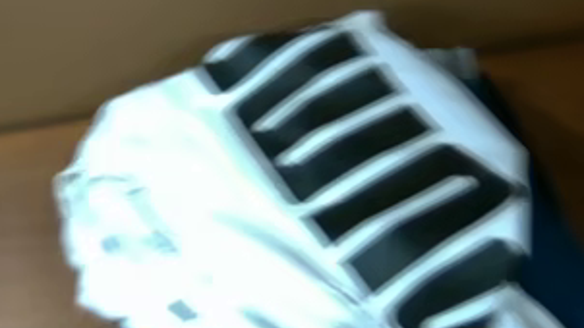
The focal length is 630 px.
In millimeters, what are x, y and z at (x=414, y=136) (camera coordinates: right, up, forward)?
(59, 14, 321)

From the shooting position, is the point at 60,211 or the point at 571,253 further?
the point at 60,211

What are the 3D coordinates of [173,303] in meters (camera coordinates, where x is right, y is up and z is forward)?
(-0.063, -0.074, 0.324)

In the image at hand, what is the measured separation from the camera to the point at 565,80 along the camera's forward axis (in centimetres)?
50.1

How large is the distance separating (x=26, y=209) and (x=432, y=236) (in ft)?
1.105

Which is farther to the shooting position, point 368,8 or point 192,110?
point 368,8

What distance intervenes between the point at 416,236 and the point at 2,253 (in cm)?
33.4

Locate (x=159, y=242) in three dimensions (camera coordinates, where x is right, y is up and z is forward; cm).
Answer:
(-7.3, -4.3, 33.7)

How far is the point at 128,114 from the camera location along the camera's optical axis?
0.374 m

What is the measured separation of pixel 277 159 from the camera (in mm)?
327

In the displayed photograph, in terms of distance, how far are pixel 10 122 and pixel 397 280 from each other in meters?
0.376

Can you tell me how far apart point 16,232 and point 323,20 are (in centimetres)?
28.7

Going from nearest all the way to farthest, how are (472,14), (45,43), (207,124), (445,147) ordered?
(445,147) < (207,124) < (45,43) < (472,14)

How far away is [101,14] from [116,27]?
0.057 feet

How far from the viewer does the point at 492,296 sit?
28.5cm

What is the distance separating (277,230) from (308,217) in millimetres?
18

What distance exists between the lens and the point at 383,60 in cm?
34.9

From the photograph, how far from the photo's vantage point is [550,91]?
498mm

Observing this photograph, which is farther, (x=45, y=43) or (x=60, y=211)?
(x=60, y=211)

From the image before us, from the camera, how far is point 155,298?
12.92 inches

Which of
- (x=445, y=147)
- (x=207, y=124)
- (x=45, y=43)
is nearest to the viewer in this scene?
(x=445, y=147)

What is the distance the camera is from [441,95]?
1.111ft

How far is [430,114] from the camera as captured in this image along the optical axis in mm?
329
